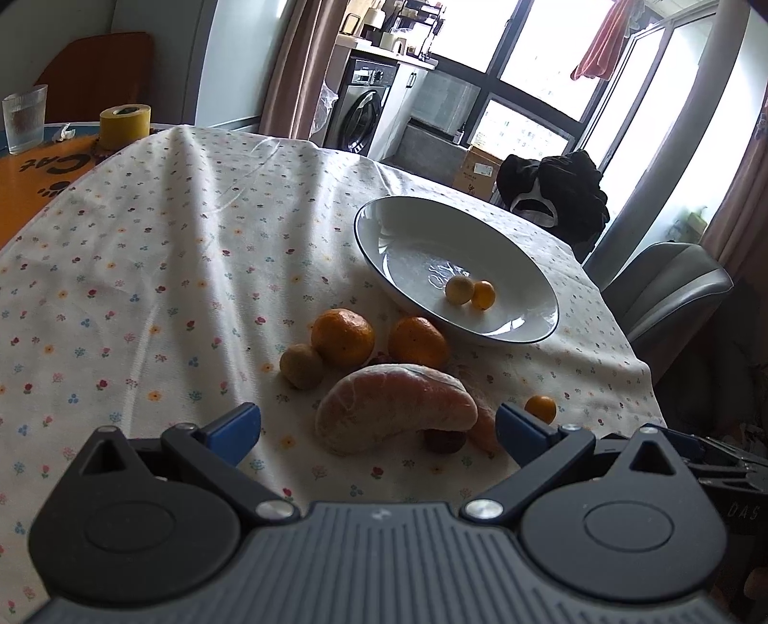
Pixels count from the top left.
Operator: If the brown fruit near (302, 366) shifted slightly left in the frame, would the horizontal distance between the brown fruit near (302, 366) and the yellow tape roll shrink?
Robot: yes
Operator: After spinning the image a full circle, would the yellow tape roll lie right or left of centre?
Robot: left
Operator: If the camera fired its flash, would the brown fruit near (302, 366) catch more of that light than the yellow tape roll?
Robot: yes
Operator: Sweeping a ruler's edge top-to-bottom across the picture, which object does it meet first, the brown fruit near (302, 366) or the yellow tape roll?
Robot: the yellow tape roll
